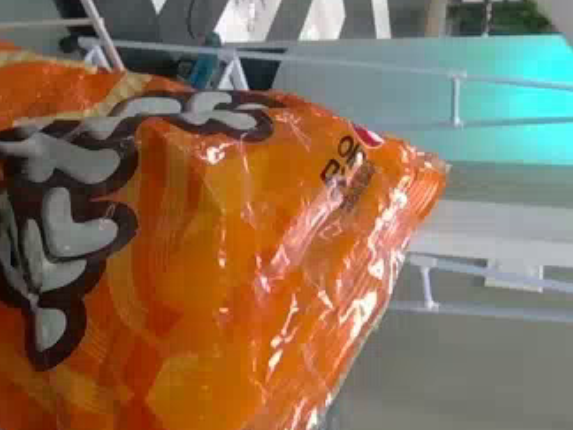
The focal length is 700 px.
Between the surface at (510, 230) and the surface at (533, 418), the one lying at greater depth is the surface at (533, 418).
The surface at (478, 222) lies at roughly 10.0 inches from the camera.
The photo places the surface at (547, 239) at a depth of 9.6 inches.
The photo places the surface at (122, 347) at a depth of 5.2 inches.
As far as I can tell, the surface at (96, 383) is 5.1 inches from the camera.
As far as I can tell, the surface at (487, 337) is 59.1 inches from the camera.
